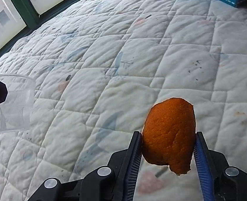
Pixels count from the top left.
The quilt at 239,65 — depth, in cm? Its depth is about 18.5 cm.
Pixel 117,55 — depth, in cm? Its depth is about 28.1 cm.
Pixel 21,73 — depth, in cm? Its depth is about 39.2 cm.
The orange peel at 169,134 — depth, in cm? Its depth is about 10.5 cm.
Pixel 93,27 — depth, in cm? Its depth is about 37.1 cm.
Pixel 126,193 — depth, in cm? Its depth is about 7.3 cm.
